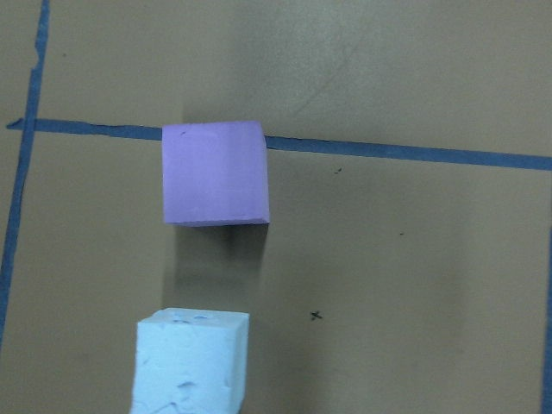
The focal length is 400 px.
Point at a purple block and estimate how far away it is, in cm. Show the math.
Location: (216, 177)
Endpoints: (212, 123), (217, 224)
Size in pixels = sqrt((217 - 212)**2 + (224 - 123)**2) = 101 px
Actual size ~ 6.1 cm
Depth = focal length * actual size / size in pixels = 400 * 6.1 / 101 = 24.2 cm
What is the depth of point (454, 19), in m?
0.302
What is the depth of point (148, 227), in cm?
29.7
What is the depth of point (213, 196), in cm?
23.8
